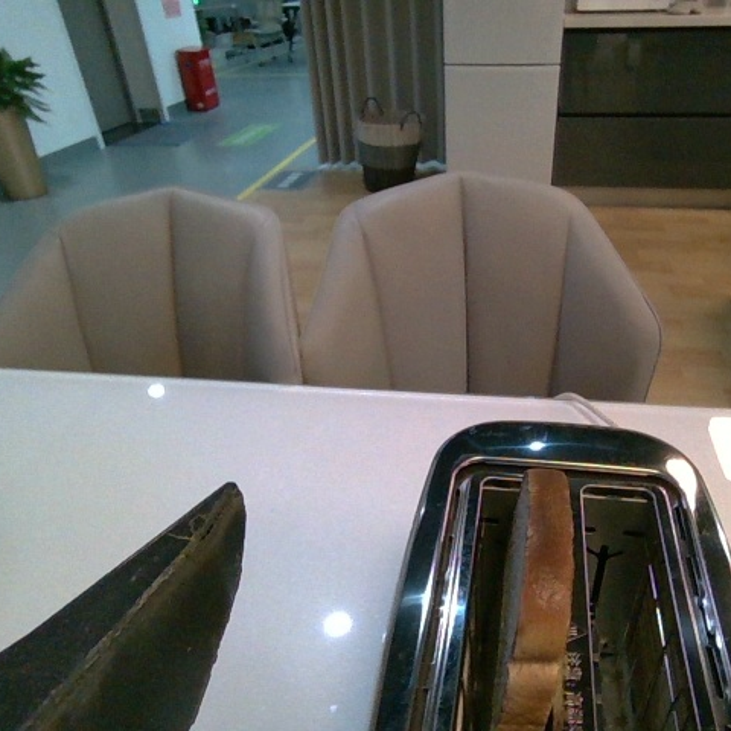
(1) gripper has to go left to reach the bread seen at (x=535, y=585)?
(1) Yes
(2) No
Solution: 2
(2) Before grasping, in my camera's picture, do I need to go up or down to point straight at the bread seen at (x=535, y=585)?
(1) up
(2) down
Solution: 2
